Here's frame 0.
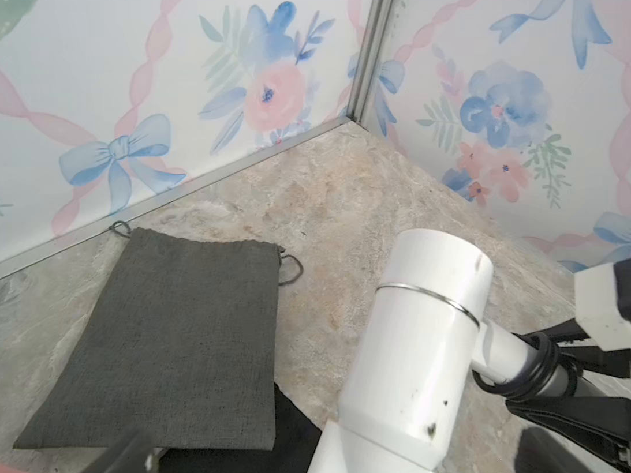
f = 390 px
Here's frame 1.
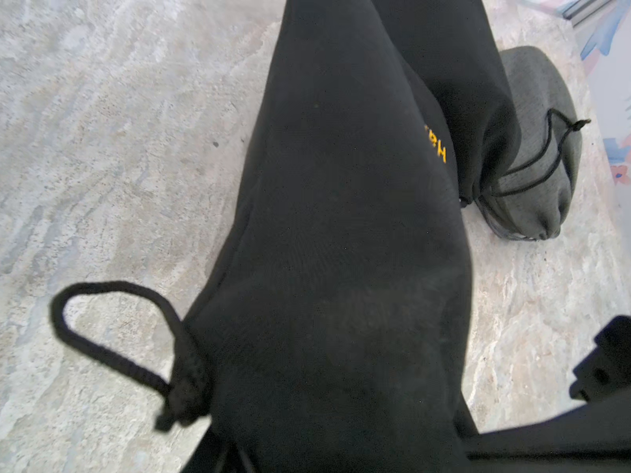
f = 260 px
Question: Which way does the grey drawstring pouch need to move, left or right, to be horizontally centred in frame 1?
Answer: Left

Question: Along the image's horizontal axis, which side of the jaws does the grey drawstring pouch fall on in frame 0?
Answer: Left

